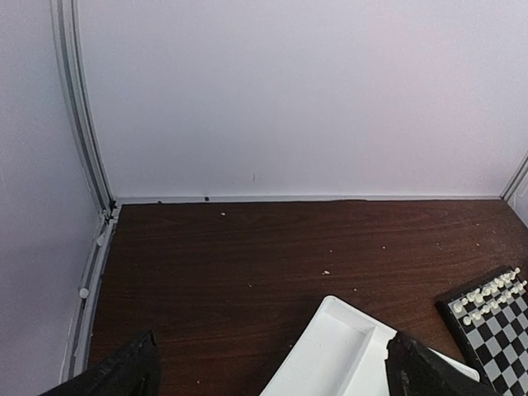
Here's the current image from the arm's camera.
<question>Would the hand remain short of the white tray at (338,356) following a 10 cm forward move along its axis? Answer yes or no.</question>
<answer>yes</answer>
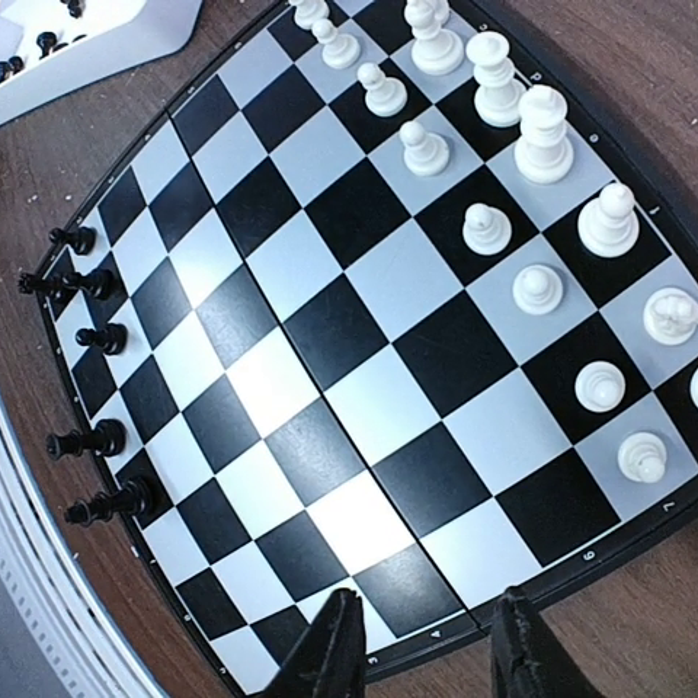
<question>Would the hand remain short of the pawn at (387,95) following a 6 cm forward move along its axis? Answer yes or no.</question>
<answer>yes</answer>
